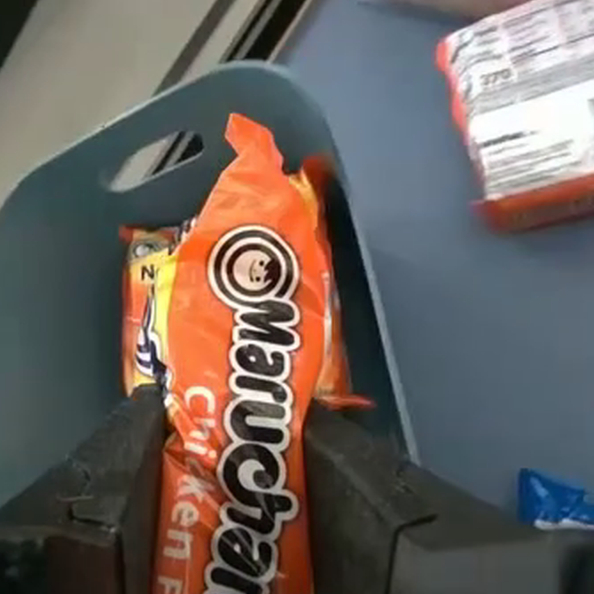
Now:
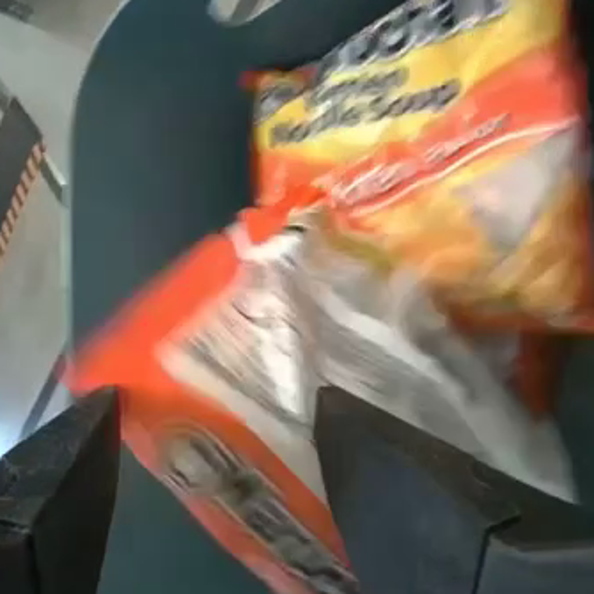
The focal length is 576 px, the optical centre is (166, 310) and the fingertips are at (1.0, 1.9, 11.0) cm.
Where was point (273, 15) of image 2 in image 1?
[143, 189]
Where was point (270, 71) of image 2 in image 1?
[139, 229]
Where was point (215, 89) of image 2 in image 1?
[98, 236]
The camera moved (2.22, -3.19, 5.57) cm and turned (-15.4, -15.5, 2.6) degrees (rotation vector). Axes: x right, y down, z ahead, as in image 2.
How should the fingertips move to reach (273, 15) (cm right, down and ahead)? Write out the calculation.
Match in image 1: (143, 189)
Lens distortion: small
Without the rotation = (143, 189) rotated by (15.4, 15.5, -2.6) degrees = (298, 4)
Disparity in x = 298 - 273 = 25 px
Pixels from centre = 298 - 166 = 132 px
Depth = (focal length · move right - pixels from centre · move ahead) / disparity = (576 · 2.22 - 132 · 5.57) / 25 = (1278.72 - 735.24) / 25 = 543.48 / 25 = 21.7 cm
Right of the camera = (x - centre x) · depth / focal length = (273 - 166) · 21.7 / 576 = 4.0 cm
Down from the camera = (y - centre y) · depth / focal length = (15 - 310) · 21.7 / 576 = -11.1 cm
Offset = (right, down, depth) - fingertips = (4.0, -11.1, 21.7) - (1.0, 1.9, 11.0) = (3.0, -13.0, 10.7) cm
If I closed now, would that point be between the fingertips? no
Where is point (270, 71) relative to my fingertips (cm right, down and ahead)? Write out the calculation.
Match in image 1: (139, 229)
Lens distortion: small
Without the rotation = (139, 229) rotated by (15.4, 15.5, -2.6) degrees = (294, 53)
Disparity in x = 294 - 270 = 24 px
Pixels from centre = 294 - 166 = 128 px
Depth = (focal length · move right - pixels from centre · move ahead) / disparity = (576 · 2.22 - 128 · 5.57) / 24 = (1278.72 - 712.96) / 24 = 565.76 / 24 = 23.6 cm
Right of the camera = (x - centre x) · depth / focal length = (270 - 166) · 23.6 / 576 = 4.3 cm
Down from the camera = (y - centre y) · depth / focal length = (71 - 310) · 23.6 / 576 = -9.8 cm
Offset = (right, down, depth) - fingertips = (4.3, -9.8, 23.6) - (1.0, 1.9, 11.0) = (3.3, -11.7, 12.6) cm
If I closed now, would that point be between the fingertips? no
